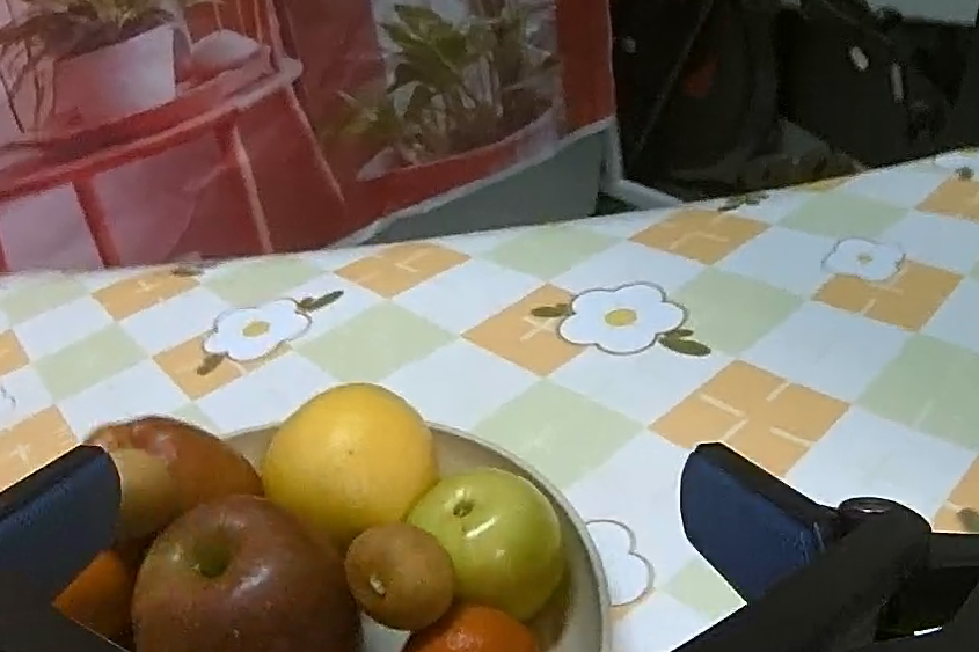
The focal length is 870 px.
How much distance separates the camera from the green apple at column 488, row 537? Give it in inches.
8.6

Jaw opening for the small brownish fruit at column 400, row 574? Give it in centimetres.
2.5

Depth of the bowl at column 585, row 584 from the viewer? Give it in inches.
8.6

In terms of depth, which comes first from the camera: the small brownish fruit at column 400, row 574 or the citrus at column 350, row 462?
small brownish fruit

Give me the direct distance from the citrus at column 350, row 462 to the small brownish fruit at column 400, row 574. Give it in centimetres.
5.2

